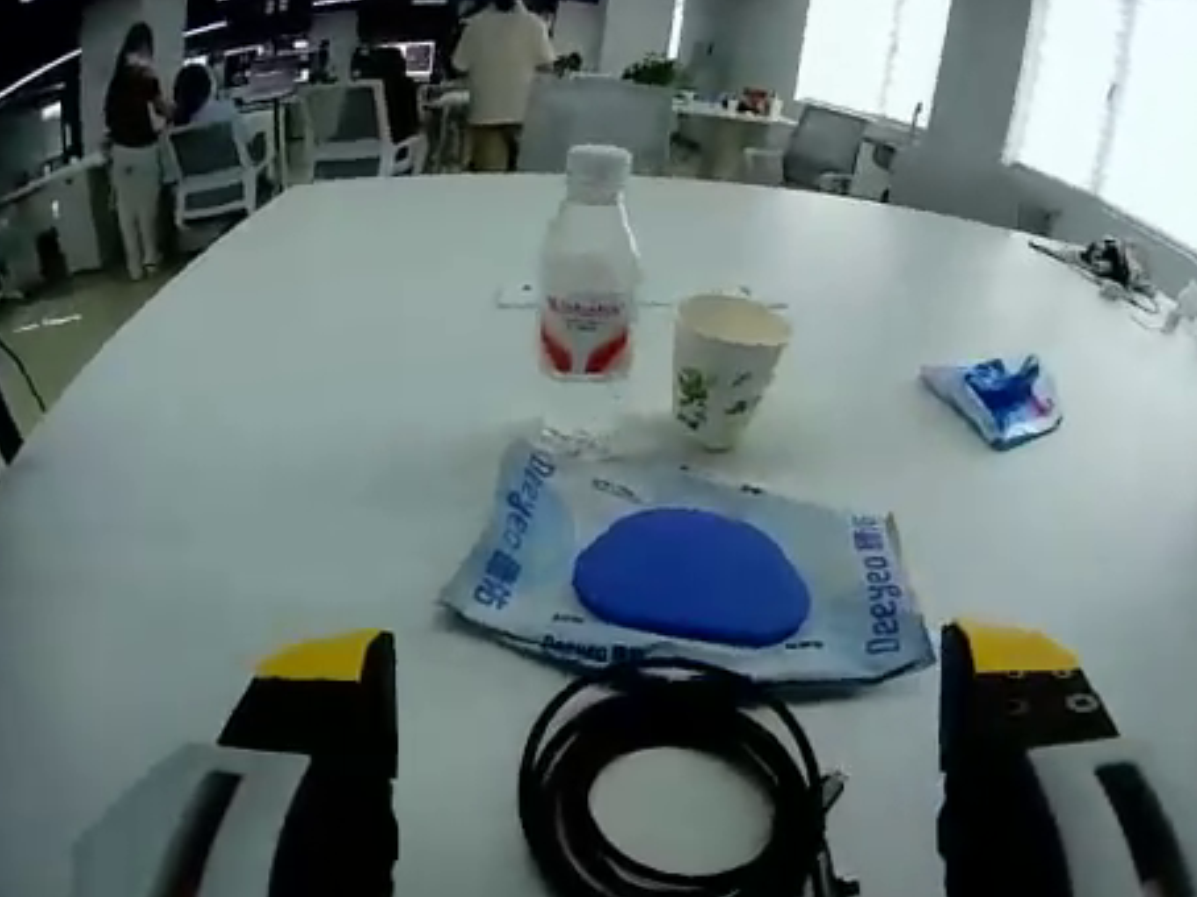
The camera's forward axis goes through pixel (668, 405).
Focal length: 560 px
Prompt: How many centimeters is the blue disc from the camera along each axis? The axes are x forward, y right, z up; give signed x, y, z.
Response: [25.1, 0.5, -8.6]

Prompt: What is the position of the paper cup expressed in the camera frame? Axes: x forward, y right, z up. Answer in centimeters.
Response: [31.8, 3.2, 0.5]

